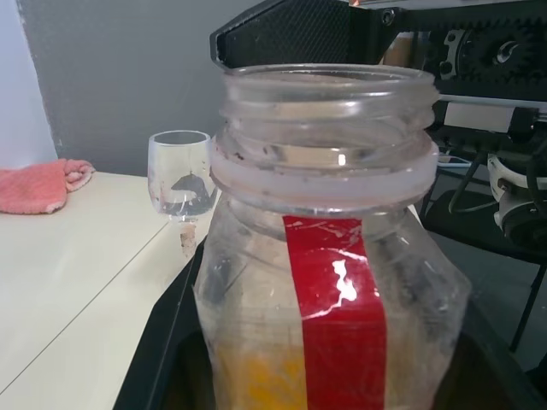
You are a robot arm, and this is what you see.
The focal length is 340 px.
1. Is the camera more than 6 in away from the point at (20, 353)?
yes
2. Distance between the point at (123, 298) and the point at (63, 219) please
Roughly is fine.
10 in
3. Measure how far the point at (14, 329) and the point at (450, 70) are from each other. Roughly is fine.
17 in
4. i need the depth for the point at (14, 329)
Roughly is fine.
13 in
5. Depth estimate for the point at (450, 70), please. Roughly is fine.
4 in
6. How much is the distance from the point at (55, 357) to the point at (38, 106)? Roughly is fine.
26 in
7. Estimate the distance between the camera and the point at (63, 219). Roughly is fine.
21 in
